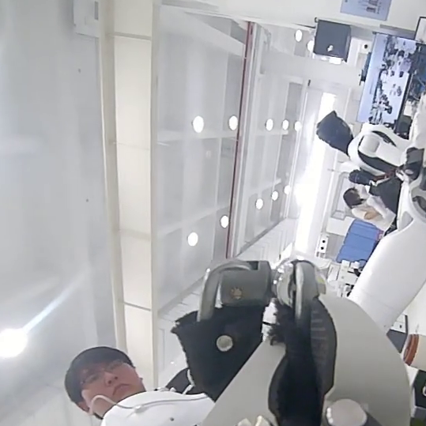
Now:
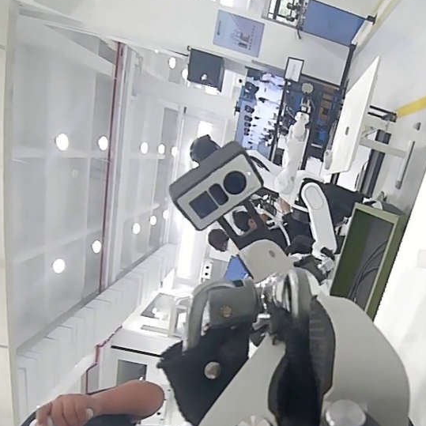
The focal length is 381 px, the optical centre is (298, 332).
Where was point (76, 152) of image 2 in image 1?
[209, 133]
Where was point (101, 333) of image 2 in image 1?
hidden
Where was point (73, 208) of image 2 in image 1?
[206, 186]
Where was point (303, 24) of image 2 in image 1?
out of view
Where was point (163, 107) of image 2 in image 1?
[288, 82]
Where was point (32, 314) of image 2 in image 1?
[170, 282]
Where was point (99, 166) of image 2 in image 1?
[228, 145]
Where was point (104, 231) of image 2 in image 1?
[231, 206]
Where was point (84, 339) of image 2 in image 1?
hidden
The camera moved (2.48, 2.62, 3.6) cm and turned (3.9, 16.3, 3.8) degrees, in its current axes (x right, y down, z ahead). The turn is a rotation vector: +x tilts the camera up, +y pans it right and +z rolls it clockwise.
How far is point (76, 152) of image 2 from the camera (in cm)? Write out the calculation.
Match in image 1: (209, 133)
Lens distortion: too large to triangulate
Estimated depth ≈ 453.1 cm
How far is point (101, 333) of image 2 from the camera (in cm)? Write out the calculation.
Match in image 1: hidden, so can't triangulate
Estimated depth ≈ 540.0 cm
